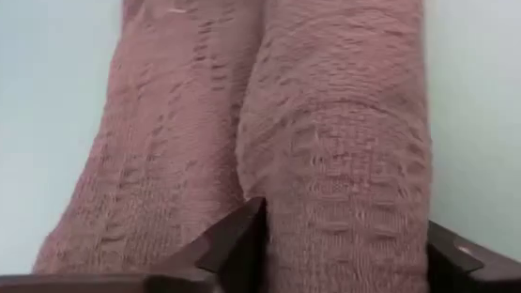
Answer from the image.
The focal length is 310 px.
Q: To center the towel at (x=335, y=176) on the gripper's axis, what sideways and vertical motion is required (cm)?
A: Right 0.1 cm, then up 2.7 cm.
